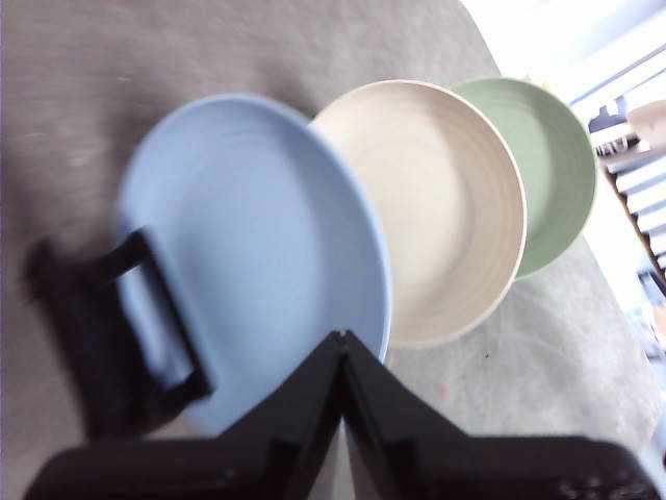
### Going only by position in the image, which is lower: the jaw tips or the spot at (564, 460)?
In the image, the spot at (564, 460) appears lower than the jaw tips.

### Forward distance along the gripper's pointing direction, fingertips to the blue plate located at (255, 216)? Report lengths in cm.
About 15.6 cm.

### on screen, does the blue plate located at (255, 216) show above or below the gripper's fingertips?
In the photo, the blue plate located at (255, 216) is above the gripper's fingertips.

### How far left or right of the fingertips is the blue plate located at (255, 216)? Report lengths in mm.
About 51 mm to the left, I think.

